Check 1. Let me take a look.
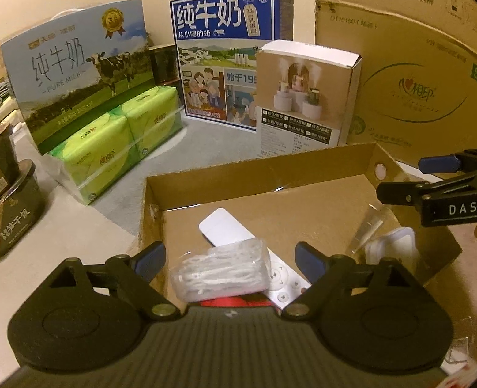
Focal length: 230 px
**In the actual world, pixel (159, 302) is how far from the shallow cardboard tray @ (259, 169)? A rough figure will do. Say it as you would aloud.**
Twenty-three centimetres.

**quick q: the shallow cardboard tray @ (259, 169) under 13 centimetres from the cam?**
No.

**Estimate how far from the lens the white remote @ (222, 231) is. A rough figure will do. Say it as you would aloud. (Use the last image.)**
Twenty-five centimetres.

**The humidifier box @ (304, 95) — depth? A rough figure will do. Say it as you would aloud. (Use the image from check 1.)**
Twenty-seven centimetres.

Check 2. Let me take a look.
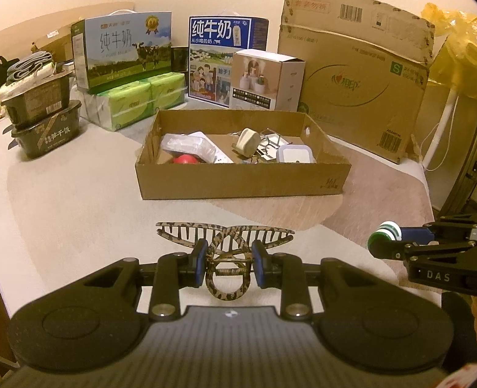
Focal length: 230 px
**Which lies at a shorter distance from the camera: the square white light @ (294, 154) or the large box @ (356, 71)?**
The square white light.

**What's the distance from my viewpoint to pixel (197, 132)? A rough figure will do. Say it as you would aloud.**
Forty-five centimetres.

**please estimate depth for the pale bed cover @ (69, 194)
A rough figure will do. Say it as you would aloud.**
Thirty-one centimetres.

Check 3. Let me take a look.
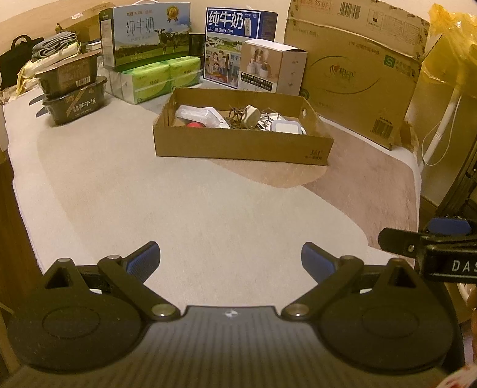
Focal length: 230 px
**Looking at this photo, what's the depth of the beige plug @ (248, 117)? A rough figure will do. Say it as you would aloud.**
Forty-seven centimetres.

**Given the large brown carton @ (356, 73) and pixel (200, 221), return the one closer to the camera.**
Pixel (200, 221).

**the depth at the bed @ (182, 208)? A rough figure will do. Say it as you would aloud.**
Thirty-two centimetres.

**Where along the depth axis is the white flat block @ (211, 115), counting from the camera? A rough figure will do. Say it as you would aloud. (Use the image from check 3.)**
Forty-two centimetres.

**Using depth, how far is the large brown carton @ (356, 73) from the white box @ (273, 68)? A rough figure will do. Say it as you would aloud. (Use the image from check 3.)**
Twenty-three centimetres.

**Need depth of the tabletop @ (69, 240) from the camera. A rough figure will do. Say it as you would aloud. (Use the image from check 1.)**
Twenty-six centimetres.

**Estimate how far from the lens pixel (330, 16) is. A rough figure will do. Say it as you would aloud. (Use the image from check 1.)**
Twenty-seven centimetres.

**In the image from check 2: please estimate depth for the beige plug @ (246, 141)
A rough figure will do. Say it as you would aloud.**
Forty-one centimetres.

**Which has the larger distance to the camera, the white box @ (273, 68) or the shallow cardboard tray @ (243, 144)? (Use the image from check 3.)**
The white box.

